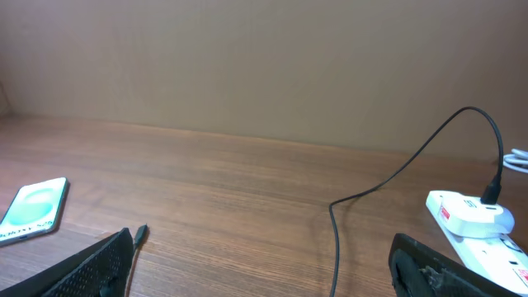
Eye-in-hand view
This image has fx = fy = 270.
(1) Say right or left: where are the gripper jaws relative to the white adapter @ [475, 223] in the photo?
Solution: Left
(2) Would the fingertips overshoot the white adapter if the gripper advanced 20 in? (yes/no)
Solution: Yes
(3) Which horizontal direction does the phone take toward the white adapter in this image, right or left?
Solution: Right
